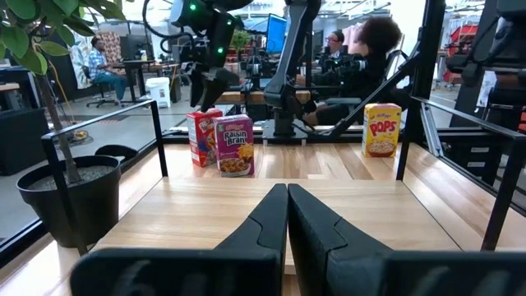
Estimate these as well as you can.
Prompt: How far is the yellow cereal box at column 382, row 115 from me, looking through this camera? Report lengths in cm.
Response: 60.6 cm

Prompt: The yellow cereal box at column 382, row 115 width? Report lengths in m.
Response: 0.079 m

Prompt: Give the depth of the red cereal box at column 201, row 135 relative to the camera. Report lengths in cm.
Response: 58.8 cm

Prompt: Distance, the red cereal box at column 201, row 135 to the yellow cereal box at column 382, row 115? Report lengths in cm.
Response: 41.1 cm

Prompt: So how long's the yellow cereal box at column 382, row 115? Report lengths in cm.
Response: 12.5 cm

